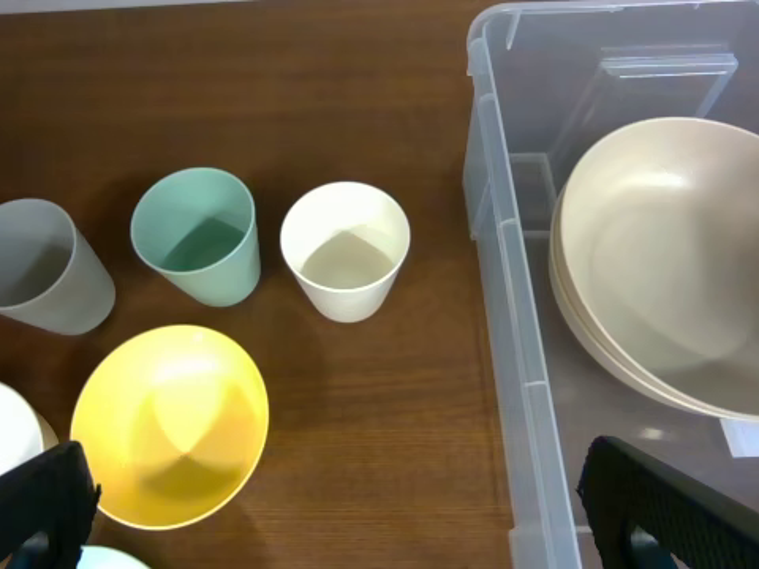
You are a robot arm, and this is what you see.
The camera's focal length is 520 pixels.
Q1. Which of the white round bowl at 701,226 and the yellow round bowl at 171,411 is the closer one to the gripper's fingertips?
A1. the yellow round bowl

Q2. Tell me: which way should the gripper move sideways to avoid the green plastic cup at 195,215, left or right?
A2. right

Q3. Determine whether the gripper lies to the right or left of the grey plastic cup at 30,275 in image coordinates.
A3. right

